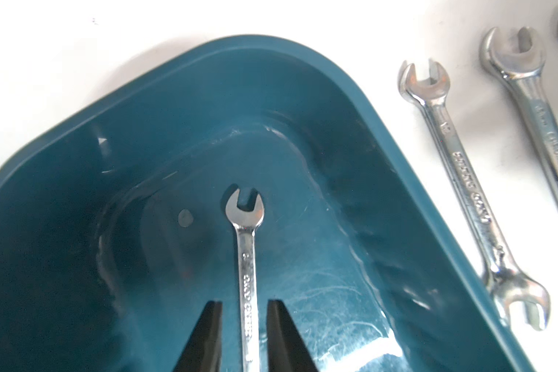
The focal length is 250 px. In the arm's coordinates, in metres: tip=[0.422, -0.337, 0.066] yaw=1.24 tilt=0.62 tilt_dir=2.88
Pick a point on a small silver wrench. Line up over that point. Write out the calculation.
Small silver wrench: pixel (245, 252)
Spot straight below the gripper: (250, 279)
Gap right in the image ≈ -0.003 m
Gap up in the image ≈ 0.014 m
Image right, in the arm's axes = (cos(yaw), sin(yaw)) = (cos(1.24), sin(1.24)) = (0.325, 0.946)
Image up, in the arm's axes = (-sin(yaw), cos(yaw)) = (-0.946, 0.325)
Move = gap right * image right + gap up * image up = -0.003 * (0.325, 0.946) + 0.014 * (-0.946, 0.325) = (-0.014, 0.002) m
Target = tip + move = (0.422, -0.337) + (-0.014, 0.002) = (0.408, -0.335) m
Length of the move = sqrt((-0.014)^2 + 0.002^2) = 0.014 m
Lined up before moving (within 0.02 m)? 0.014 < 0.02, so yes
